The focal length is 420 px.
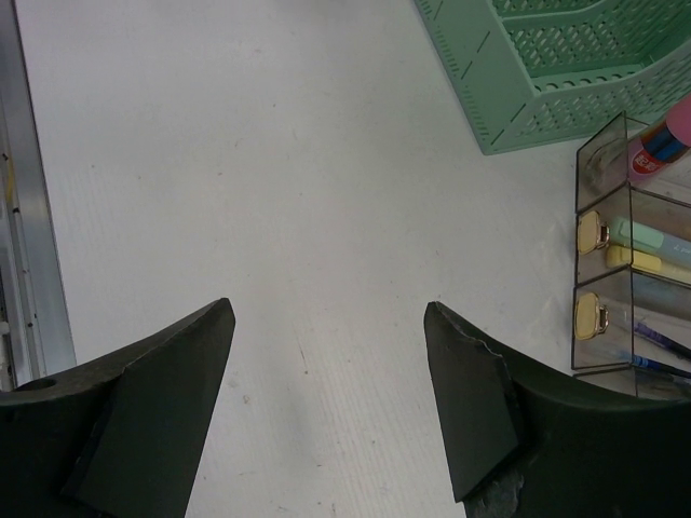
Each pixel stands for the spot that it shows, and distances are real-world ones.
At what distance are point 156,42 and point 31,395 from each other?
42.6 cm

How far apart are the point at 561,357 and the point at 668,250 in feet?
0.488

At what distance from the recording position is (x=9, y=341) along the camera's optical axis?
0.295m

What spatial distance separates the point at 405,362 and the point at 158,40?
1.231ft

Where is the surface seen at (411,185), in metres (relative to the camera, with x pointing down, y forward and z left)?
(-0.075, 0.397, -0.062)

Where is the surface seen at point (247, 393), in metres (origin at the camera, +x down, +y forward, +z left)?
(0.094, 0.311, 0.072)

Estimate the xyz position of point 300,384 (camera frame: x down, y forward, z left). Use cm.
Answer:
(9.0, 32.0, 3.4)

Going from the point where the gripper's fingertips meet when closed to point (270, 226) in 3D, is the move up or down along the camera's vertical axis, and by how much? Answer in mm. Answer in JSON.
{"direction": "up", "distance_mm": 50}

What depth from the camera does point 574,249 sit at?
406mm

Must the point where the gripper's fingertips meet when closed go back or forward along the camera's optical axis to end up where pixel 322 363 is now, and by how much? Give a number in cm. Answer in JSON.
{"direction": "forward", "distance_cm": 17.8}

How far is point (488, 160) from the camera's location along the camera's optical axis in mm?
422

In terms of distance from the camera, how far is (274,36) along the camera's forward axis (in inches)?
16.81

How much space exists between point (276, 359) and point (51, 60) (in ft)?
1.092

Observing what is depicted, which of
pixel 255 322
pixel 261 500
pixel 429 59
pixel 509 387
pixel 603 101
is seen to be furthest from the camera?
pixel 429 59

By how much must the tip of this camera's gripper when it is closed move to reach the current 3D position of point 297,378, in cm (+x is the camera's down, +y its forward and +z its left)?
(6.9, 17.1, 3.0)

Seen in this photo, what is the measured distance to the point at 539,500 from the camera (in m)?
0.069

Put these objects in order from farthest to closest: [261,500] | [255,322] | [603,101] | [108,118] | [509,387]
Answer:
[603,101] → [108,118] → [255,322] → [261,500] → [509,387]

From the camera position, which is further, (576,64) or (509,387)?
(576,64)

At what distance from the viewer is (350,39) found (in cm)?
44.4

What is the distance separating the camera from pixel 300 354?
32.7 centimetres

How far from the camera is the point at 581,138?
45.6 centimetres

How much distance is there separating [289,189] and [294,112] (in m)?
0.083

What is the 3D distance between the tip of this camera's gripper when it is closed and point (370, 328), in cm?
19.9

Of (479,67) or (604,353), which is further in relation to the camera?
(479,67)

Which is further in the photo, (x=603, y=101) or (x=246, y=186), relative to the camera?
(x=603, y=101)

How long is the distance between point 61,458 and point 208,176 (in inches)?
12.93

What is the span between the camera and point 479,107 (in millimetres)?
402
